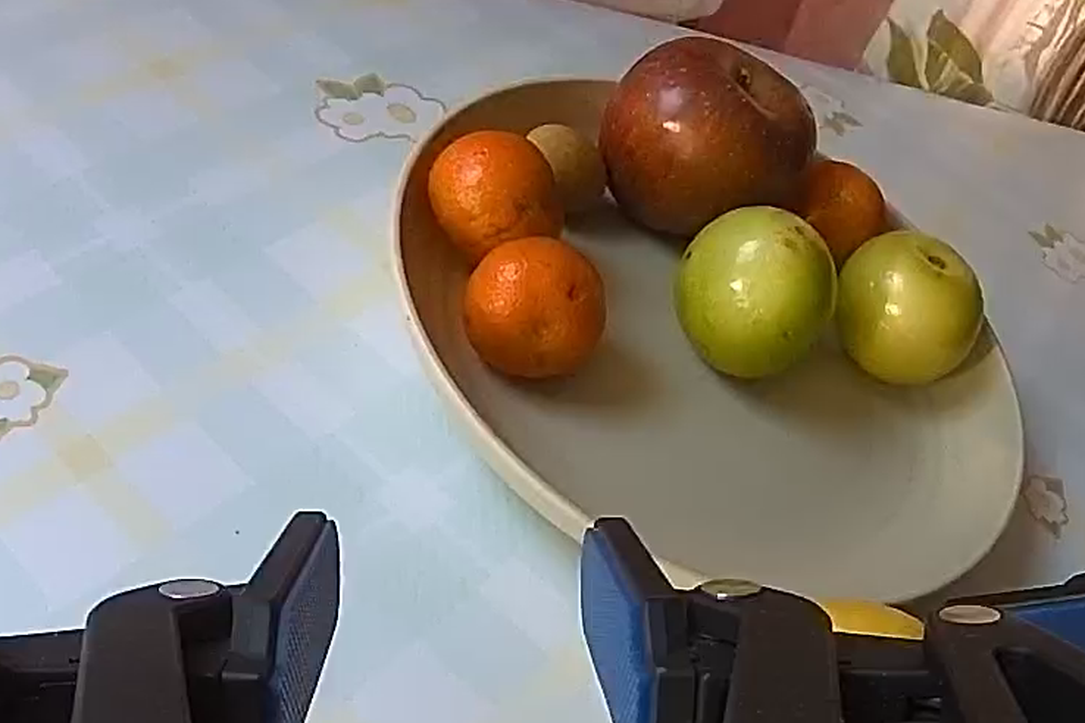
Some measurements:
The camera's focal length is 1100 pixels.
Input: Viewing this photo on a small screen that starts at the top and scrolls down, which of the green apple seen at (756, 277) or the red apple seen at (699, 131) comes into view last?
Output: The green apple.
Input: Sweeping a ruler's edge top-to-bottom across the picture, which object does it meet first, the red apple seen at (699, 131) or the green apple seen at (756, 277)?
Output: The red apple.
